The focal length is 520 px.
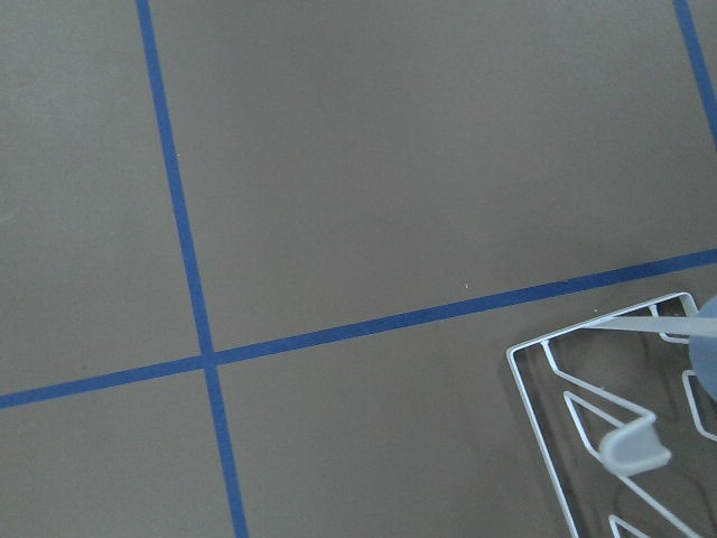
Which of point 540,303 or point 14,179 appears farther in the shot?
point 14,179

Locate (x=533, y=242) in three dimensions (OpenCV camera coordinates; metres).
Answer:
(0.128, -0.021, 0.381)

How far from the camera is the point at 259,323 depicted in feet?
1.291

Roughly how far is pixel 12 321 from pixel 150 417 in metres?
0.136

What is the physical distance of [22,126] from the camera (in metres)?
0.420

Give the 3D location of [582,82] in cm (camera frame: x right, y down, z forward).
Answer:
(16.6, -14.1, 38.7)

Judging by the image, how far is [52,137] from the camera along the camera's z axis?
0.417 m

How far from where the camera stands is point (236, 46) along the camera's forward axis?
411mm

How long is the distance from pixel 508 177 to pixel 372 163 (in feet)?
0.333

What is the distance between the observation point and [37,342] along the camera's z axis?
0.406 meters

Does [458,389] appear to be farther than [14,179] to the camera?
No

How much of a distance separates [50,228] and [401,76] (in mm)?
300

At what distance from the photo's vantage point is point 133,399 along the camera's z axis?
397mm

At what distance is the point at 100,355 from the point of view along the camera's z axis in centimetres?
40.1

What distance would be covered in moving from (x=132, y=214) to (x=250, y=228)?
9.5 centimetres

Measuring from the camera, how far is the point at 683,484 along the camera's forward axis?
360 mm

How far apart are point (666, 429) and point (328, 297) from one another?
0.256 m

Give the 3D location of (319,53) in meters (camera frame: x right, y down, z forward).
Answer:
(-0.030, -0.170, 0.405)

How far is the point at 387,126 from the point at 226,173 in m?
0.129

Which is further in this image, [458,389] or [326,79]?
[326,79]

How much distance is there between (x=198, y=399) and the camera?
1.289 feet
